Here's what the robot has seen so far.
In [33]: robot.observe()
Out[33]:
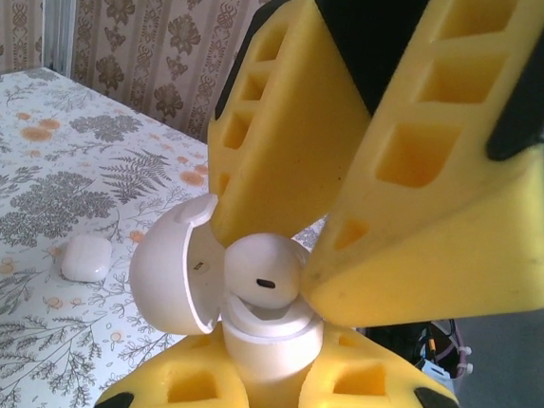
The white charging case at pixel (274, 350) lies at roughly 2.6 in from the camera.
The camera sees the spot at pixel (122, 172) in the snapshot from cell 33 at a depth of 21.6 in.
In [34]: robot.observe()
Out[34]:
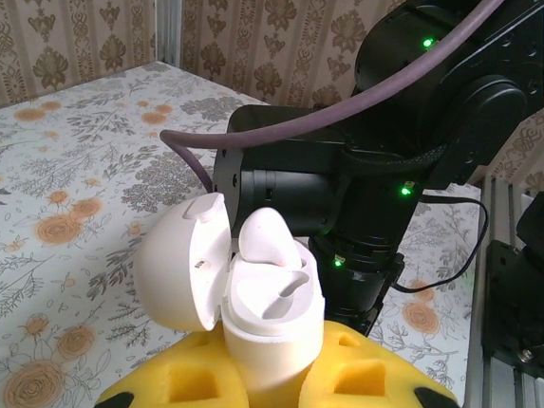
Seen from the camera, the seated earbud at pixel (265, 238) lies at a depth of 3.4 in.
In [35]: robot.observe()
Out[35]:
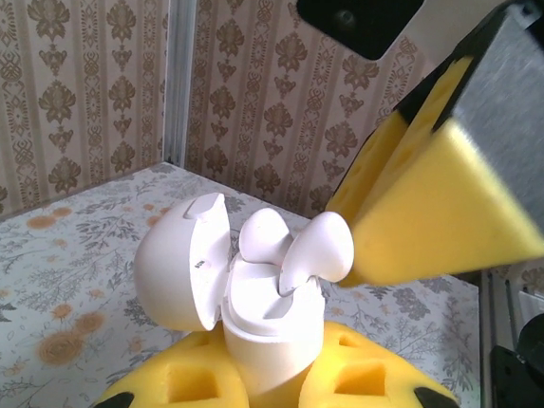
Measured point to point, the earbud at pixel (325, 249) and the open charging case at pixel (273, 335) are 0.8 in apart.
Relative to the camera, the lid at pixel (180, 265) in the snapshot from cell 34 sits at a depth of 2.5 in.
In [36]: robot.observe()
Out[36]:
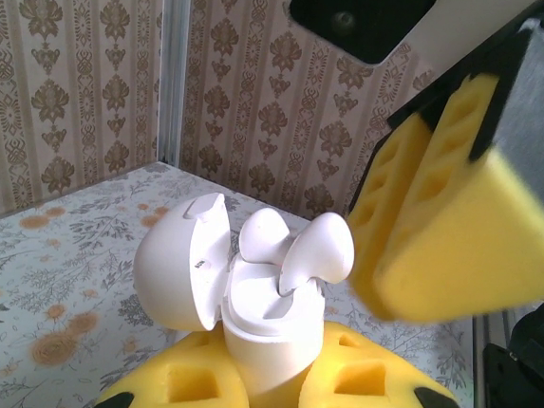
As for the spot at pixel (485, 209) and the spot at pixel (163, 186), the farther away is the spot at pixel (163, 186).
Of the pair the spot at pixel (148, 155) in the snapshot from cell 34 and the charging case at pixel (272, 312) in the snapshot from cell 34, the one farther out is the spot at pixel (148, 155) in the snapshot from cell 34.
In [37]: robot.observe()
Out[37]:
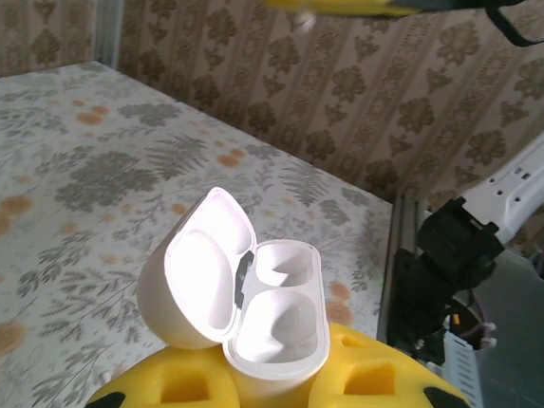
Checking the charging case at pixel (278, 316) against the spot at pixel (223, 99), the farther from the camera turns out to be the spot at pixel (223, 99).
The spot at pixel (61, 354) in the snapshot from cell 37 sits 11.9 in from the camera.
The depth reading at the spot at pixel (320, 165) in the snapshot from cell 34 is 7.5 in.
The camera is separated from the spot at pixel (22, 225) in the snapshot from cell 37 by 15.5 in.
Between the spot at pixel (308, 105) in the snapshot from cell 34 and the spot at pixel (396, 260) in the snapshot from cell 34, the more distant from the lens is the spot at pixel (308, 105) in the snapshot from cell 34.
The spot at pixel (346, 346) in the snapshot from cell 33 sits 3.0 in from the camera.
